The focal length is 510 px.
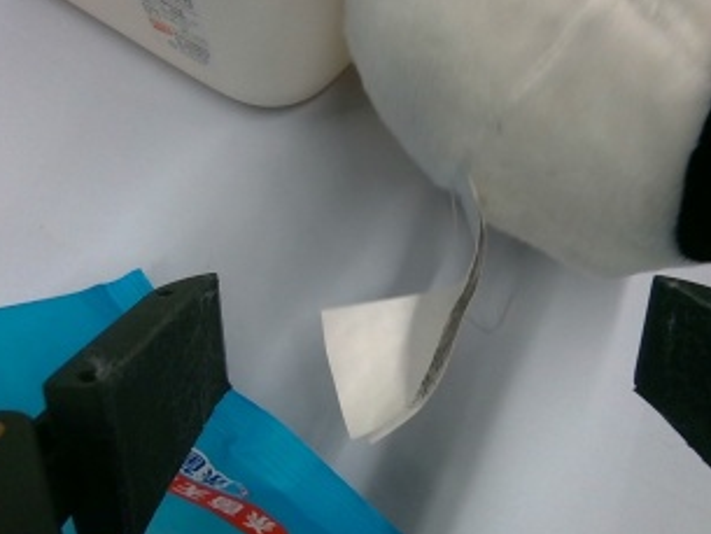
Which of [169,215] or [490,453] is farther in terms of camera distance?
[169,215]

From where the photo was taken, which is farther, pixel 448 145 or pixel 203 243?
pixel 203 243

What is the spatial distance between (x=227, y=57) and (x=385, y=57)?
71 millimetres

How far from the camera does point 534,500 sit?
6.38 inches

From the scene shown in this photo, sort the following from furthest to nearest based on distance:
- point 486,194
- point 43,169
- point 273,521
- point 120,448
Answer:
1. point 43,169
2. point 486,194
3. point 273,521
4. point 120,448

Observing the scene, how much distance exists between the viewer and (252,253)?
19.0 cm

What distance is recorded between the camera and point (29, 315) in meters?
0.124

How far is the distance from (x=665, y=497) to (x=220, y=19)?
0.213m

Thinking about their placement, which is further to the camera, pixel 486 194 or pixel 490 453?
pixel 490 453

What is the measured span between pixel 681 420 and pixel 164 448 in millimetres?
82

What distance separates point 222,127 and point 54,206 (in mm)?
69

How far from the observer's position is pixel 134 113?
21.0 cm

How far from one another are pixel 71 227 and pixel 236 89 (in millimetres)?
79

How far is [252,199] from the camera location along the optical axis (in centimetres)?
19.8

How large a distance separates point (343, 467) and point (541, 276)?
0.101 m

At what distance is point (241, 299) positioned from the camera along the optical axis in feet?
0.600

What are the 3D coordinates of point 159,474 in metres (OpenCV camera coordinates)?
(-0.029, 0.031, 0.076)

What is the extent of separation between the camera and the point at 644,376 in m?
0.089

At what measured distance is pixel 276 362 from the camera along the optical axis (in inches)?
6.89

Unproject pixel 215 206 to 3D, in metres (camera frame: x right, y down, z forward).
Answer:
(-0.053, -0.023, 0.196)

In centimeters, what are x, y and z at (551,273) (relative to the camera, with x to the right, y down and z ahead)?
(7.6, 0.3, 19.2)

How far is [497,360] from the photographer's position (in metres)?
0.178

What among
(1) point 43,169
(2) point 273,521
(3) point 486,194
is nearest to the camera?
(2) point 273,521
